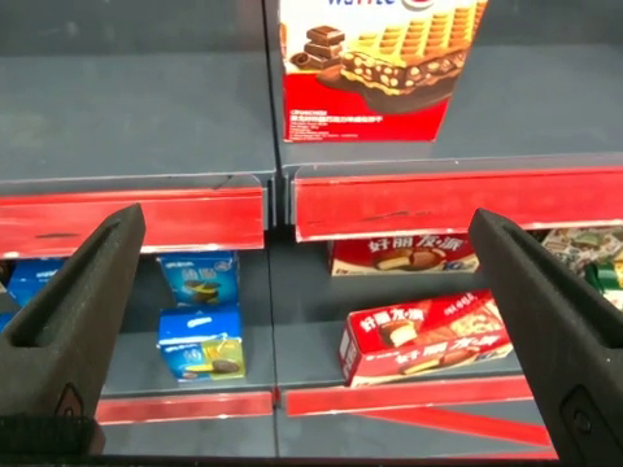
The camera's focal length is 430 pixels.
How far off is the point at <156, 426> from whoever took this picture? approx. 56.9 centimeters
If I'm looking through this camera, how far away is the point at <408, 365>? approx. 54.7 centimeters
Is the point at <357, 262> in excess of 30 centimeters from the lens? yep
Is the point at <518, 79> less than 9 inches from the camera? nope
